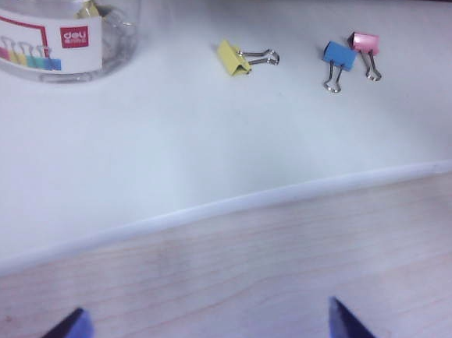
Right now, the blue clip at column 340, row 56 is 258 millimetres from the gripper tips.
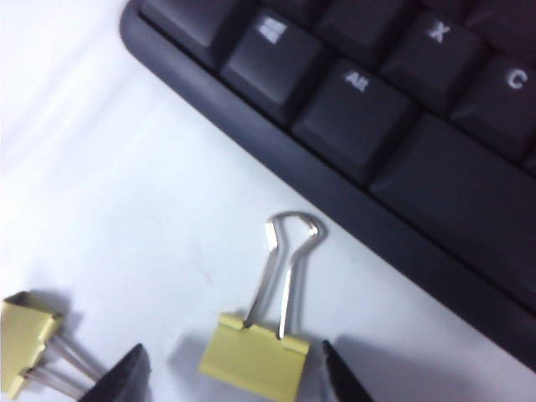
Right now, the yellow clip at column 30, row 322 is 59 millimetres from the gripper tips.
